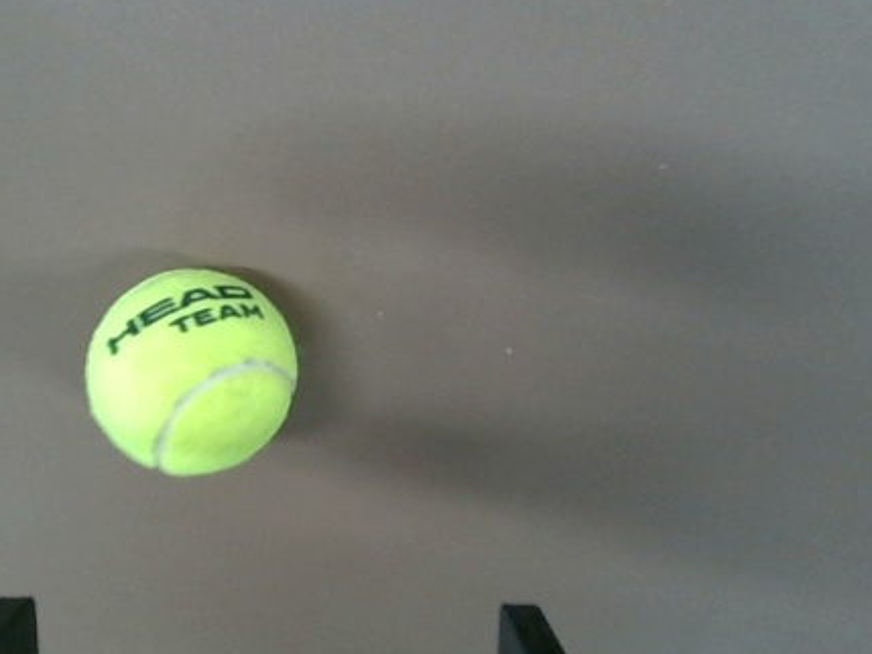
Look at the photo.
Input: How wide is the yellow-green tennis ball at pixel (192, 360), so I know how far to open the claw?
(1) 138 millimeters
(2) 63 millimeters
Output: (2)
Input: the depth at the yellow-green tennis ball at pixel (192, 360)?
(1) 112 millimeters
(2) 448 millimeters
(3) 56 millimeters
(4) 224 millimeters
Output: (4)
